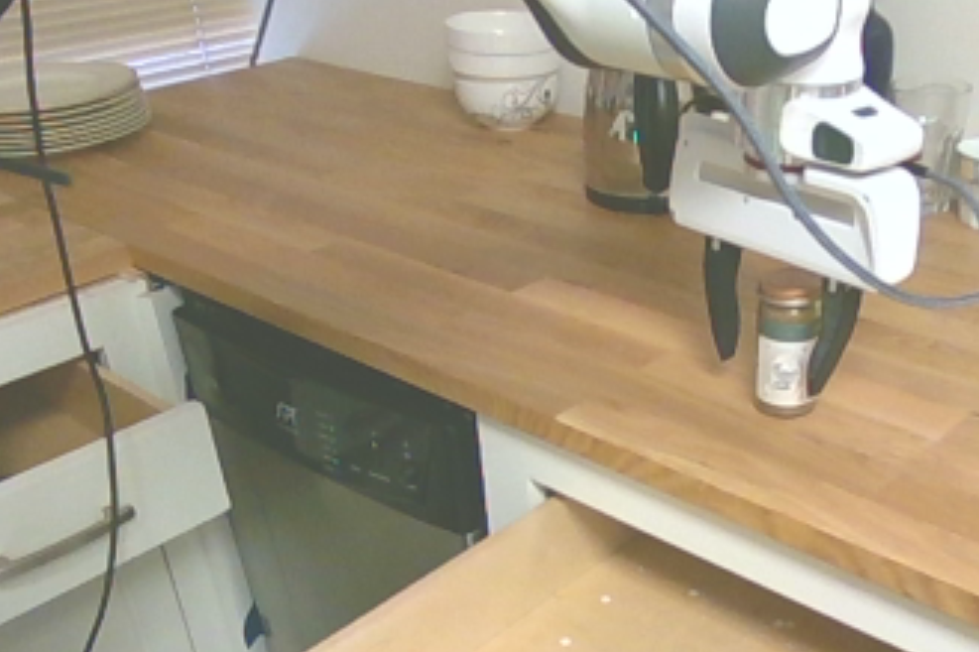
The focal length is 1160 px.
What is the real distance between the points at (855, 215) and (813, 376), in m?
0.128
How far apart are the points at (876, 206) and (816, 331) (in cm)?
11.4
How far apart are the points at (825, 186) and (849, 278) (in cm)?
6.5
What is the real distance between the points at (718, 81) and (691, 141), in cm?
16.3
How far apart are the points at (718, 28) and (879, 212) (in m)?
0.163
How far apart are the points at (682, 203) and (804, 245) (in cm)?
11.5
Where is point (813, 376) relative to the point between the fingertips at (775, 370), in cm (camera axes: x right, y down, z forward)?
2.3, 0.8, -4.2
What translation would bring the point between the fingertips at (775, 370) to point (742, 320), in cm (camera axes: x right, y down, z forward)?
-2.3, -4.0, 1.4
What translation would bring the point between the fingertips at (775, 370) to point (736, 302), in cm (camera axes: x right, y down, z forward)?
-2.9, -5.2, 0.1
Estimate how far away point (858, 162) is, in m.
0.716
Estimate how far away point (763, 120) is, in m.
0.744
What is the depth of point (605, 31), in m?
0.685
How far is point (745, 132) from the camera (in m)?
0.757
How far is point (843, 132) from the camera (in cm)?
71.7
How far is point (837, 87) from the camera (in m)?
0.732
